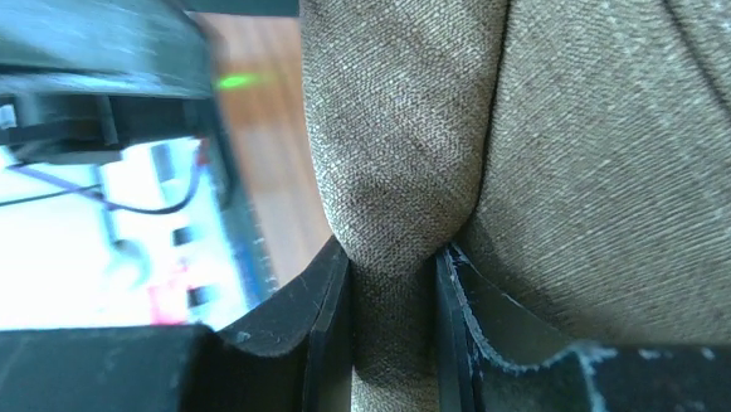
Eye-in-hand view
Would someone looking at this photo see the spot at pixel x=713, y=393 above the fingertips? No.
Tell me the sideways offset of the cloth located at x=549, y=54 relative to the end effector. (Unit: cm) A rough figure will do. Probably 3 centimeters to the right.
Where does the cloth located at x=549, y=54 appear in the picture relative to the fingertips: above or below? In the picture, the cloth located at x=549, y=54 is above the fingertips.
